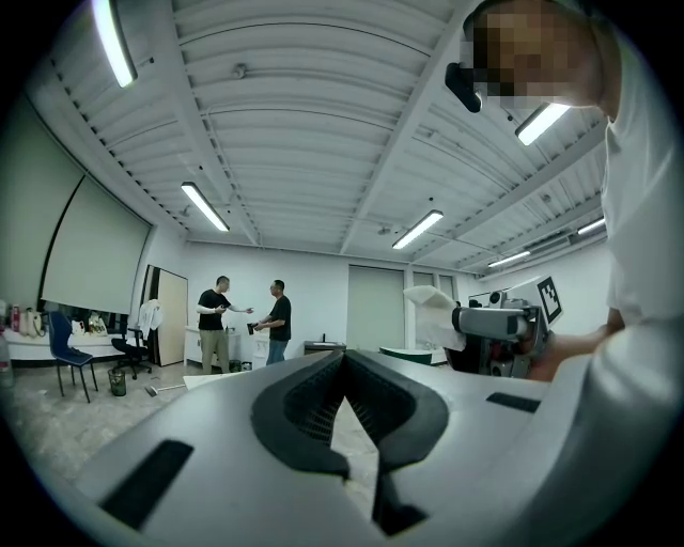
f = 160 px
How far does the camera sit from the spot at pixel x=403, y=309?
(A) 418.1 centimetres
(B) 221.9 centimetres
(A) 418.1 centimetres
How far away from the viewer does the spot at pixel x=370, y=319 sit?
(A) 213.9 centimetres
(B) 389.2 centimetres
(B) 389.2 centimetres
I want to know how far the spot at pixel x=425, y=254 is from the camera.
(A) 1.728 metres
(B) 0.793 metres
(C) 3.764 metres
(C) 3.764 metres
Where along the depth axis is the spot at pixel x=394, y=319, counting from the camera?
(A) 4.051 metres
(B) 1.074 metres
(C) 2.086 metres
(A) 4.051 metres
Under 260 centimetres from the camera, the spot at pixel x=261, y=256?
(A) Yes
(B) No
(B) No
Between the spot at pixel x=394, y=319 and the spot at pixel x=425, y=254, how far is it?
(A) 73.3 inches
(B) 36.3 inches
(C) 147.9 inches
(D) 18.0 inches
(A) 73.3 inches
